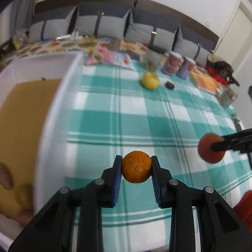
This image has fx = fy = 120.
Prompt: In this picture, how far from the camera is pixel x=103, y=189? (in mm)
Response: It's 73 mm away.

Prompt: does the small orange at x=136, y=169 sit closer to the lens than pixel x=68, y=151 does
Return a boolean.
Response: True

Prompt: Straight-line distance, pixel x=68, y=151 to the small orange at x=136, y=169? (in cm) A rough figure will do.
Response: roughly 19 cm

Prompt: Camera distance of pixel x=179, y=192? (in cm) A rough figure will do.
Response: About 6 cm from the camera.

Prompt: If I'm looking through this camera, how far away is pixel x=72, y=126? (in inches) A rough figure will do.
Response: Maybe 11 in.

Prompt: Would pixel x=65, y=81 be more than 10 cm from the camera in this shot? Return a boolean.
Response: True

